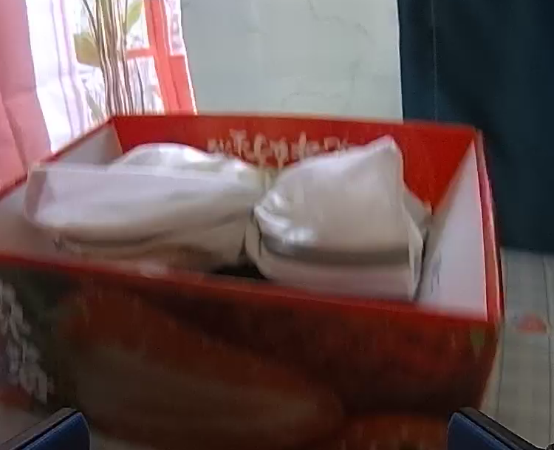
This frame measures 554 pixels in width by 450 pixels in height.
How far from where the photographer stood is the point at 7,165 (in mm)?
715

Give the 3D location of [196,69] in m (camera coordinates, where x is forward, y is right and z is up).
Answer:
(2.043, -0.305, 0.596)

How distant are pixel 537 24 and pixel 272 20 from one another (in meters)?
1.654

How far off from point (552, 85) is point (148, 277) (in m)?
0.377

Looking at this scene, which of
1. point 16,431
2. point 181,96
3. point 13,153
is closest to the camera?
point 16,431

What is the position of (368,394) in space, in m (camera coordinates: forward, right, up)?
(0.223, 0.039, -0.071)

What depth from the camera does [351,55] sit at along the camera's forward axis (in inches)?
77.58

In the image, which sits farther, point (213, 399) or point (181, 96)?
point (181, 96)

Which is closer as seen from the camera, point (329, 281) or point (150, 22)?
point (329, 281)

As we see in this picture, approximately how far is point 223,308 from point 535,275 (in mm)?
333

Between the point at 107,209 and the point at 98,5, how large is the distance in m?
0.625

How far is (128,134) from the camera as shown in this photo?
46.1 cm

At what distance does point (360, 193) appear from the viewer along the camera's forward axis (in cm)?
31.2

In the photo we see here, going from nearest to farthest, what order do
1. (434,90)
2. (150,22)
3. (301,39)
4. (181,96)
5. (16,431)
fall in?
(16,431) < (434,90) < (150,22) < (181,96) < (301,39)

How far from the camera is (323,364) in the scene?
0.223 m

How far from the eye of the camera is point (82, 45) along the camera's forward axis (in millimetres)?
810

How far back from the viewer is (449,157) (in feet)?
1.277

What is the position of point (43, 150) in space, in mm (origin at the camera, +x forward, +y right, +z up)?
(777, -350, 118)

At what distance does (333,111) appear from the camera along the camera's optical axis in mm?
2069

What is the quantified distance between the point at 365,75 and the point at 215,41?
0.570 m

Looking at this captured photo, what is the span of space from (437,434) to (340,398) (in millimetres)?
47

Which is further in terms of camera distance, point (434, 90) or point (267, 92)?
point (267, 92)

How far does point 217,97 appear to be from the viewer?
208.8cm
